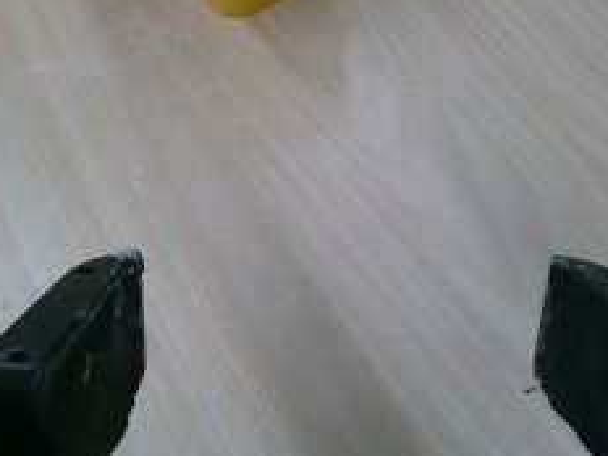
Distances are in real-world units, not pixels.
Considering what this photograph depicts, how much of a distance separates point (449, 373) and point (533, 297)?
3.6 cm

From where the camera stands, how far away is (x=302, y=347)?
17.6 centimetres

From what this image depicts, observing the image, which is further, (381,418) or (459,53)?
(459,53)

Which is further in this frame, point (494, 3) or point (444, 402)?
point (494, 3)

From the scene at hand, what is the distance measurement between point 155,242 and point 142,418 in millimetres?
57

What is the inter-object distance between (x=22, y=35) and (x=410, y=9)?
0.512ft

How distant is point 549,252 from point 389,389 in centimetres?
6.7

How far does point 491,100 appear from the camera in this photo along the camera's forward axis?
0.206 metres

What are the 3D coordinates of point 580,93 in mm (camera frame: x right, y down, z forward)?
(97, -47, 205)

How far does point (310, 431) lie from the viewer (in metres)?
0.167

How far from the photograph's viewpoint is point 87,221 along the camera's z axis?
196 mm

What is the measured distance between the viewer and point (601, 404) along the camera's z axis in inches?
3.25

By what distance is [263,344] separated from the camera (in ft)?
0.580

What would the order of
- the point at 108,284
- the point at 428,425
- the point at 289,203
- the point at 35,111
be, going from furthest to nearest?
the point at 35,111, the point at 289,203, the point at 428,425, the point at 108,284

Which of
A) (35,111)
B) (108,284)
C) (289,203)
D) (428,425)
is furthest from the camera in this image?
(35,111)

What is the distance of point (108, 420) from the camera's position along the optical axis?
0.079 metres

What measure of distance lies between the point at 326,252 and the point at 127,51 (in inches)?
4.53

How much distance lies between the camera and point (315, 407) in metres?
0.169

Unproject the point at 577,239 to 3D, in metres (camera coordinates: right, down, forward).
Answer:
(0.087, 0.004, 0.184)

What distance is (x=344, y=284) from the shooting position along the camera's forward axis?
0.183 metres

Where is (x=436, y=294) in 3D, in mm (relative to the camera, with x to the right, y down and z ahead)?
(41, 21, 180)

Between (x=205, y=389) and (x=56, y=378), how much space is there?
11.3 centimetres
